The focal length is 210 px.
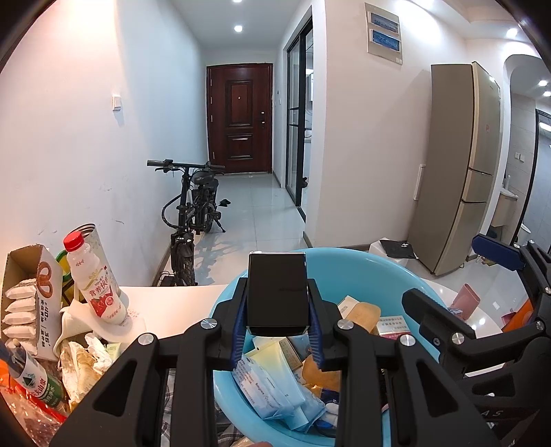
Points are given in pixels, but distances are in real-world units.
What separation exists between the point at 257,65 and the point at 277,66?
1.558 feet

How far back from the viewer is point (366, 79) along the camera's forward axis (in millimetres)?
1077

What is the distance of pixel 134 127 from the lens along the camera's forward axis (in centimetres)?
102.5

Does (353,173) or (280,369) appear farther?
(353,173)

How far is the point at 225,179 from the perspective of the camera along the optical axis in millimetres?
3620

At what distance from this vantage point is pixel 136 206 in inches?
45.58

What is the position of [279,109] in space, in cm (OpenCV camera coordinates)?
(8.1, -190.7, 296.5)

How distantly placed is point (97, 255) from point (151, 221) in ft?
4.061

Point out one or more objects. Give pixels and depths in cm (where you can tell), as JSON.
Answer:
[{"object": "open pretzel snack box", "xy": [31, 296]}, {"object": "bench", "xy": [172, 303], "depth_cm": 37.1}, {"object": "red-capped milk drink bottle", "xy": [95, 279], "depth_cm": 25.0}, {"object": "flat black rectangular box", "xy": [277, 292], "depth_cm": 9.8}]

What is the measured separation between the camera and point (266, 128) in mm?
3528

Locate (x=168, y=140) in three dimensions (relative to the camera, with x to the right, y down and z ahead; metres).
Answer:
(-0.981, -0.833, 1.668)

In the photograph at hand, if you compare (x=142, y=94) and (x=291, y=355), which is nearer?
(x=291, y=355)

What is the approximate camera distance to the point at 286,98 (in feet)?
8.479

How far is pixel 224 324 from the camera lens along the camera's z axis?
0.079 m

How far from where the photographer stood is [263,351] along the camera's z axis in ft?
0.717

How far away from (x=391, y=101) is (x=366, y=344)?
5.519ft

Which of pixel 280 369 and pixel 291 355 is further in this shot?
pixel 291 355

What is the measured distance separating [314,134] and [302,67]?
112.1 centimetres
